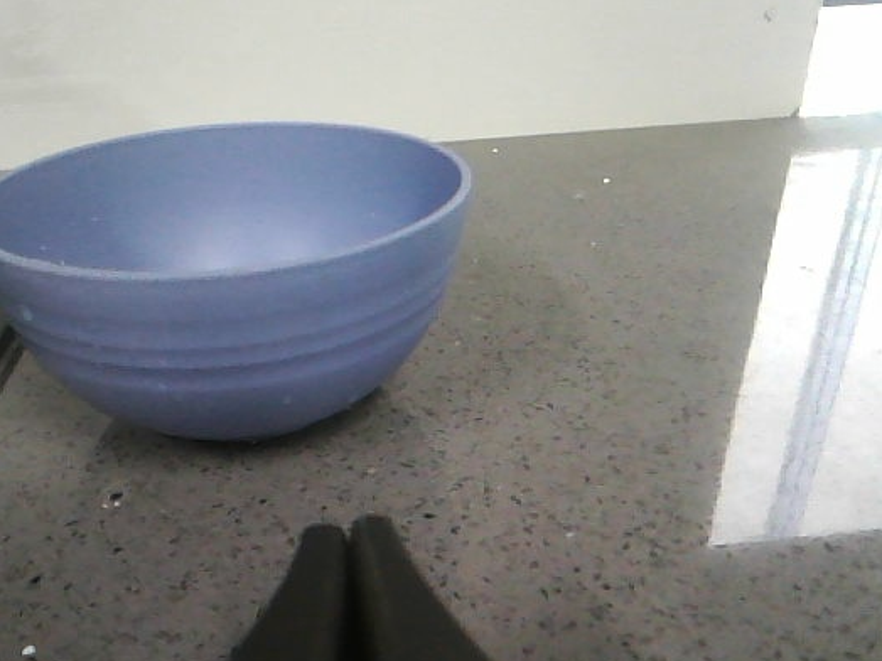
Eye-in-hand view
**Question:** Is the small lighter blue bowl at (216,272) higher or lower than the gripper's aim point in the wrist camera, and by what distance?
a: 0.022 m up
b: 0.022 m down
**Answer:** a

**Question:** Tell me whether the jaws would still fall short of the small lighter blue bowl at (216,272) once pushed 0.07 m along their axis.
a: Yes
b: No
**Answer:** a

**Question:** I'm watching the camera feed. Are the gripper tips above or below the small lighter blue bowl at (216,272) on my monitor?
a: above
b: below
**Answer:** b

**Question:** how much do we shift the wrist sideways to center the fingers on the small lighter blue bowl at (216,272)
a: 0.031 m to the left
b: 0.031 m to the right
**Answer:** a

